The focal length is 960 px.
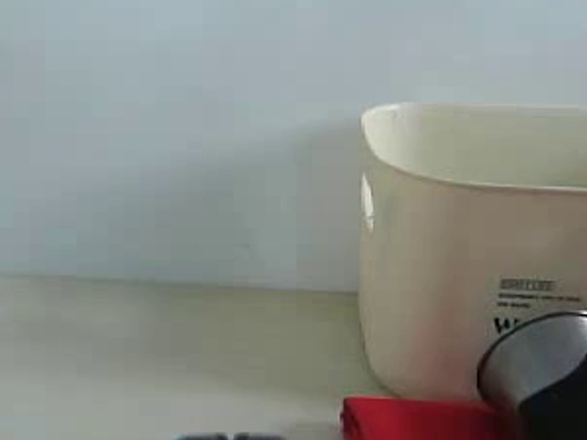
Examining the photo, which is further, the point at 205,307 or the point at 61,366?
the point at 205,307

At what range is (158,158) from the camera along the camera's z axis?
0.678m

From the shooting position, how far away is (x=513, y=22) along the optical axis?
64.7 cm

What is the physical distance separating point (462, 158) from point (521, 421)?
0.245 metres

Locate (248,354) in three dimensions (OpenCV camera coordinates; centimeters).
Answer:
(-2.9, 8.7, 62.0)

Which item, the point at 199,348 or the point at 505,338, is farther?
the point at 199,348

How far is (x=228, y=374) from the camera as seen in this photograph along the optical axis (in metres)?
0.593

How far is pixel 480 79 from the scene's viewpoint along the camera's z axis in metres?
0.662

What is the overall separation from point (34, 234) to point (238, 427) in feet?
0.850

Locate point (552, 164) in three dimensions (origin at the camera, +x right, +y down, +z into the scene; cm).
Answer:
(17.8, -3.8, 68.4)

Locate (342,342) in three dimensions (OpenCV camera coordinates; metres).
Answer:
(0.033, 0.082, 0.647)

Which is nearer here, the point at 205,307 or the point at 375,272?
the point at 375,272

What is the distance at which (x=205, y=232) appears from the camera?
70.1 cm

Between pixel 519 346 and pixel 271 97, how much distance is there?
25.3 centimetres

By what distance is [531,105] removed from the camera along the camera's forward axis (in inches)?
26.42

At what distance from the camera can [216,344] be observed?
24.86 inches

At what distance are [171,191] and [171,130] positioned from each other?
0.147ft

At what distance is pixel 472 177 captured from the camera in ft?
2.259

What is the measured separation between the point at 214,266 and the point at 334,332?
111 mm

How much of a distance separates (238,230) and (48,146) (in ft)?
0.487

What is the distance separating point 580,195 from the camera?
498 millimetres
